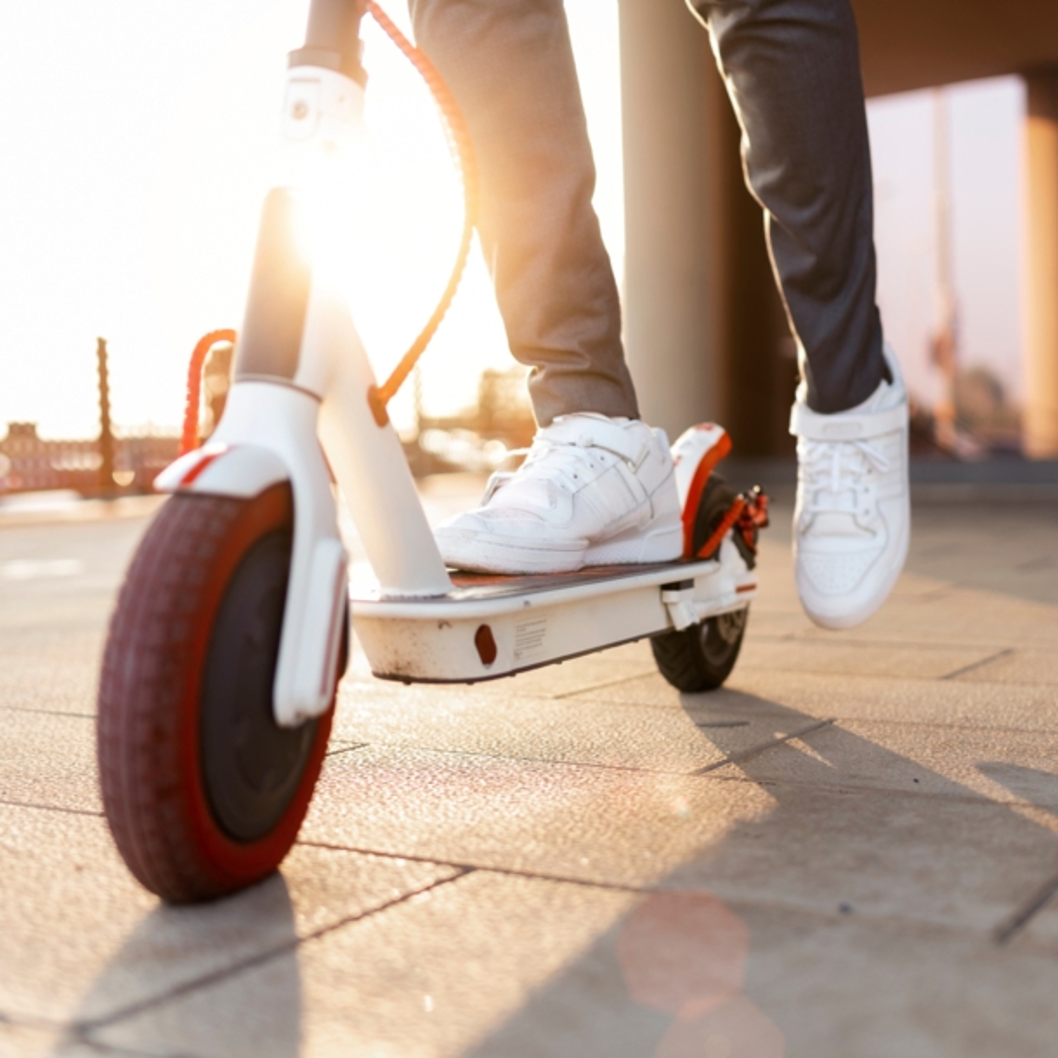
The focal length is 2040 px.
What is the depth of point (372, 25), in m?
1.346
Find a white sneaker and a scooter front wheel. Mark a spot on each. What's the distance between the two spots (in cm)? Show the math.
White sneaker: at (852, 505), depth ≈ 165.4 cm
Scooter front wheel: at (205, 703), depth ≈ 113.6 cm
Difference across the image ≈ 45.6 cm
Depth difference = 165.4 − 113.6 = 51.8 cm
Distance = √(difference across the image² + depth difference²) = √(45.6² + 51.8²) = 69.0 cm
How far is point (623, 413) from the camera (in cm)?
159.0
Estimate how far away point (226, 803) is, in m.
1.156
